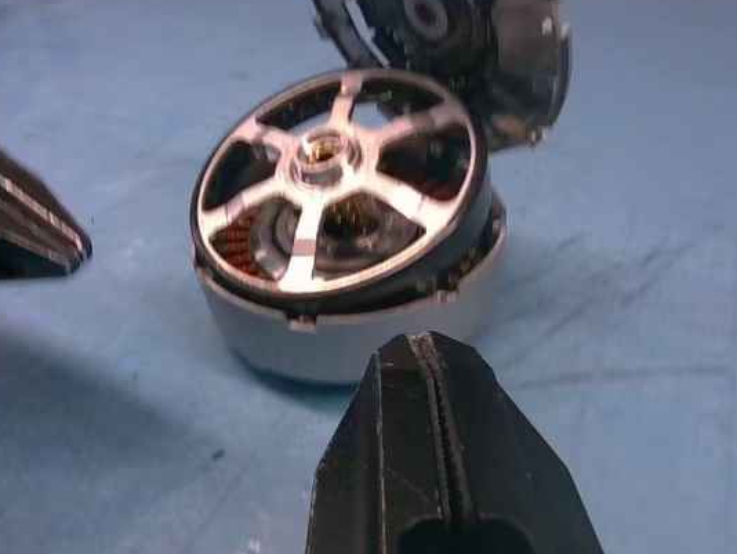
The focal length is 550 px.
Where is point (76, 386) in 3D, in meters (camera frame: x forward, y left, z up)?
(0.154, 0.085, -0.032)

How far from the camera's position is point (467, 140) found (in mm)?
141

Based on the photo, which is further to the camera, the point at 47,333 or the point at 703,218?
the point at 703,218

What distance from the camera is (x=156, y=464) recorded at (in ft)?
0.44

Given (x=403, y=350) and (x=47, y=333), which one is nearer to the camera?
(x=403, y=350)

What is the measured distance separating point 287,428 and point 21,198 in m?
0.08

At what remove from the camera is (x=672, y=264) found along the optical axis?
0.18 meters

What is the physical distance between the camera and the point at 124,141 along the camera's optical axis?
0.26 meters

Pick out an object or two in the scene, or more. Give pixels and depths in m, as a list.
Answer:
- lid (463,29): 0.147 m

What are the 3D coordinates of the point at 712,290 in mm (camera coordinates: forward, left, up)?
(170, -106, -4)

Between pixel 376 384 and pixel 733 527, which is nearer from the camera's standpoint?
pixel 376 384

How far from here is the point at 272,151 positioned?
0.16 meters

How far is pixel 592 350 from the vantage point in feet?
0.51

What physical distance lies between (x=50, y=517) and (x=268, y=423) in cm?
5.6

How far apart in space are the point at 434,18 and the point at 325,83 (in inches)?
1.39

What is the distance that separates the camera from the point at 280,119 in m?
0.17

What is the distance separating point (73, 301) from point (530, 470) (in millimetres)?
165

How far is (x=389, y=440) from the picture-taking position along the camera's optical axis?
0.07 metres
